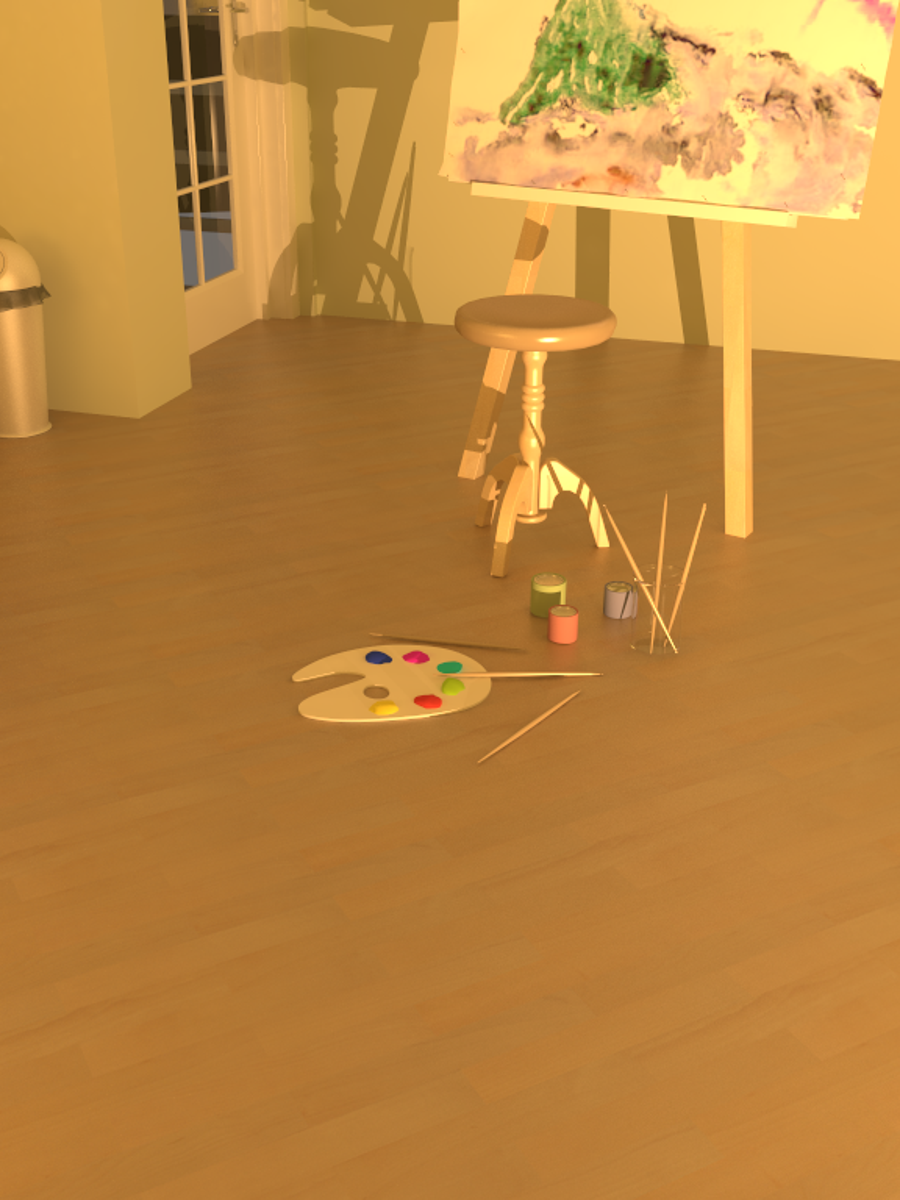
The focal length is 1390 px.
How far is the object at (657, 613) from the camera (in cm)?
270.7
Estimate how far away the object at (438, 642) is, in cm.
274.3
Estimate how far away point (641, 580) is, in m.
2.683
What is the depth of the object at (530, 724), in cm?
244.8
